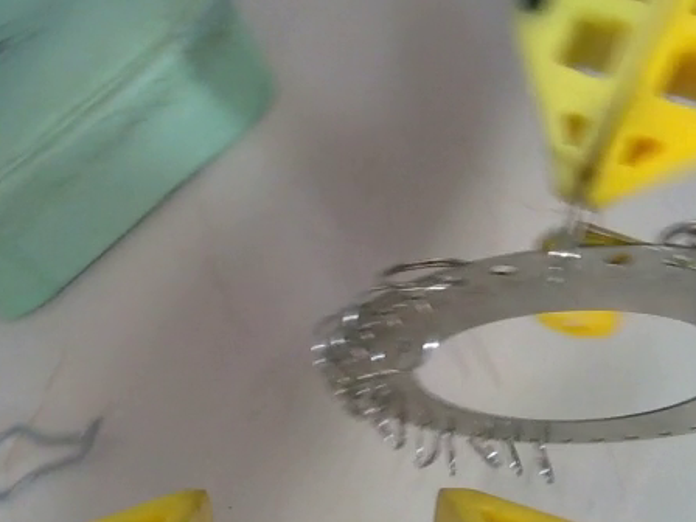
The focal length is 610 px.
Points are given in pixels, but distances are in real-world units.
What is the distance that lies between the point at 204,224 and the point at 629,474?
26.7 centimetres

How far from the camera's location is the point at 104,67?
34.2 centimetres

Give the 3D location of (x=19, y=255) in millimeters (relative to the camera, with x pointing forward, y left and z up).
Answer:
(346, 192, 3)

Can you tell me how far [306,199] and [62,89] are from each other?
0.152 meters

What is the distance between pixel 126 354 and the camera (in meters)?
0.345

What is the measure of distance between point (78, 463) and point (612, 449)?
0.265 metres

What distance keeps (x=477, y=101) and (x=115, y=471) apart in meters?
0.295

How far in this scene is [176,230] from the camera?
38.5 centimetres

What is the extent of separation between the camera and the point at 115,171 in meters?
0.358

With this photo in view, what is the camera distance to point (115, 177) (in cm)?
36.0

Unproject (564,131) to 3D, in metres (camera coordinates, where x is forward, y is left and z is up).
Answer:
(0.118, -0.040, 0.024)

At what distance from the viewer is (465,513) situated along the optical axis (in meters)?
0.080

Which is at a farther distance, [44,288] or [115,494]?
[44,288]

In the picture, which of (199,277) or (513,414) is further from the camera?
(199,277)

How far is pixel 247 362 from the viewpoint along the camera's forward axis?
0.324 meters

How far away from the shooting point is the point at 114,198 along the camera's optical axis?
14.44 inches

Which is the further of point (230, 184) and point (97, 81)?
point (230, 184)

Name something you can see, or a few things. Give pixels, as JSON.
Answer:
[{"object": "keyring", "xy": [499, 288]}]
